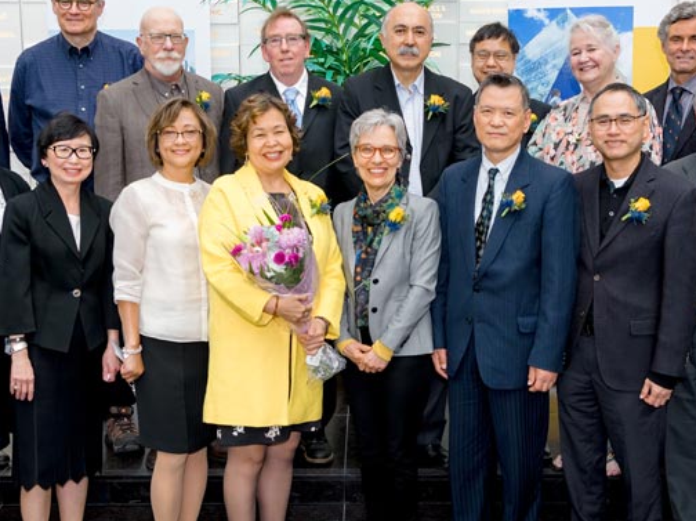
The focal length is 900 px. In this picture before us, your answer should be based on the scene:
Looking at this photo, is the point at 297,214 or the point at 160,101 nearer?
the point at 297,214

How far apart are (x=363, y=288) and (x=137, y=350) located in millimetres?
854

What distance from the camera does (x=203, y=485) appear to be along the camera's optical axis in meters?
3.45

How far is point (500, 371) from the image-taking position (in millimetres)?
3227

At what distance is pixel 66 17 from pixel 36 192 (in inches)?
50.0

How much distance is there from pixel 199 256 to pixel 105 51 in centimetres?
162

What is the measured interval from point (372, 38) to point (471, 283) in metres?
2.93

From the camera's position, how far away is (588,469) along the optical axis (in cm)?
334

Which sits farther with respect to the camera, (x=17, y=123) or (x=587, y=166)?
(x=17, y=123)

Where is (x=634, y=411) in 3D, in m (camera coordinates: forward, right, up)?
(3.18, 1.02, -0.54)

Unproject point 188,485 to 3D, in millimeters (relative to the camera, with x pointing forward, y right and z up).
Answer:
(3396, -596, -843)

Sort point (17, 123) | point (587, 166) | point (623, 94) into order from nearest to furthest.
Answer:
point (623, 94) < point (587, 166) < point (17, 123)

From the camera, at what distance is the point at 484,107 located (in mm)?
3194

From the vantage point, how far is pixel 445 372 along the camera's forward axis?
11.0 feet

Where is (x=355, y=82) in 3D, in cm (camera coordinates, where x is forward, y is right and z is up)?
(412, 4, 82)

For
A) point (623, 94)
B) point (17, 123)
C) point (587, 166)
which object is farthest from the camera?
point (17, 123)

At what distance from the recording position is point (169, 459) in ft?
10.9

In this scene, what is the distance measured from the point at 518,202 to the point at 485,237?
197 mm

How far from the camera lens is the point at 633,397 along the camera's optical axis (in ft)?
10.4

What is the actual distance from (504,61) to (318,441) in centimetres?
201

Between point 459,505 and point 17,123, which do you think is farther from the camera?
point 17,123

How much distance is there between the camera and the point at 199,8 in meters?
5.87

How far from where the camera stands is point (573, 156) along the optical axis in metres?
3.70
